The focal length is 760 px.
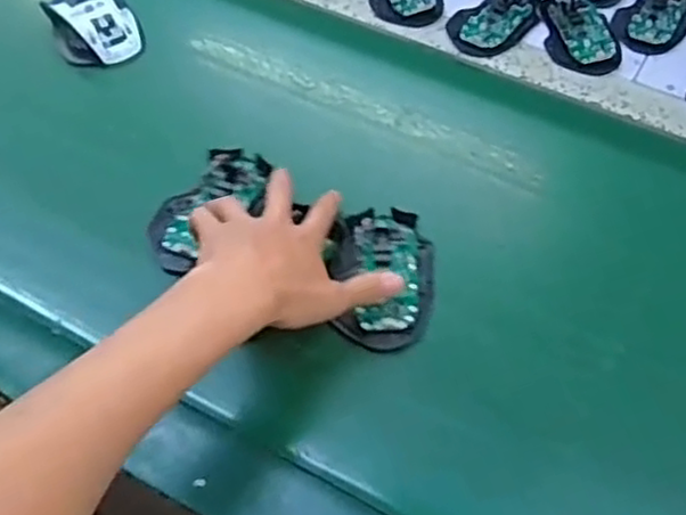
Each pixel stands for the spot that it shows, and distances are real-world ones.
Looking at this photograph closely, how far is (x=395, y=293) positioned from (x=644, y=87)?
33.2 centimetres

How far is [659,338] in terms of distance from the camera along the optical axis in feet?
1.738

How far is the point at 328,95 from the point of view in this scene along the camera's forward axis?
70.1 cm

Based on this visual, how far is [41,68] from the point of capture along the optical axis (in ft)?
2.467

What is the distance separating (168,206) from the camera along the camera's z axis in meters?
0.636

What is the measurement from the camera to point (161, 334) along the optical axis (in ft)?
1.353

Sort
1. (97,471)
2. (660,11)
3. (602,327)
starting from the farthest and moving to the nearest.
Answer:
(660,11) → (602,327) → (97,471)

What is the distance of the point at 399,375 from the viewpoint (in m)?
0.531

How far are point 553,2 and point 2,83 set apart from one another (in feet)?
1.733

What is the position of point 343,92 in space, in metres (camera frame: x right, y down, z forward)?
(0.004, -0.153, 0.701)

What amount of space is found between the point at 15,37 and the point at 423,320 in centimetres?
50.0

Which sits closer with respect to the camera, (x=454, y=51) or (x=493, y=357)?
(x=493, y=357)

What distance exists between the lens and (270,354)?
549 millimetres

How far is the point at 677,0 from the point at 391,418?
1.736 feet

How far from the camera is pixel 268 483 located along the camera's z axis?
0.506 metres

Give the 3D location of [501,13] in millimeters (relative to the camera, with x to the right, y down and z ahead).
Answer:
(162, -249, 738)

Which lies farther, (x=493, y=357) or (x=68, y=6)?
(x=68, y=6)

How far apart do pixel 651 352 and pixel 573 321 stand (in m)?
0.059

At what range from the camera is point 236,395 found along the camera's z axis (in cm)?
53.4

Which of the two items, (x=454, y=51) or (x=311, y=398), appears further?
(x=454, y=51)

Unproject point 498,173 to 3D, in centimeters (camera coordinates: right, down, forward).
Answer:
(13.3, -7.1, 62.7)

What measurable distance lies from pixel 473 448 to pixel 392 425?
0.182 feet

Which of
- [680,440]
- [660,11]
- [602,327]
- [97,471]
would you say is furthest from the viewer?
[660,11]
